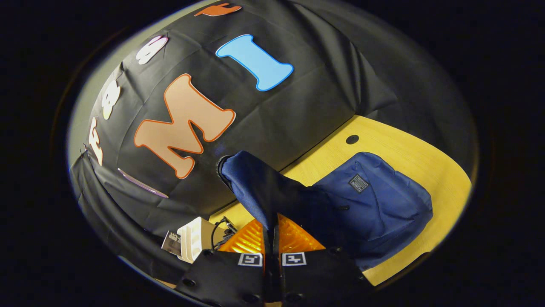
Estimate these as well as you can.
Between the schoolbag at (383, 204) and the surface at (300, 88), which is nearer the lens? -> The schoolbag at (383, 204) is nearer the lens.
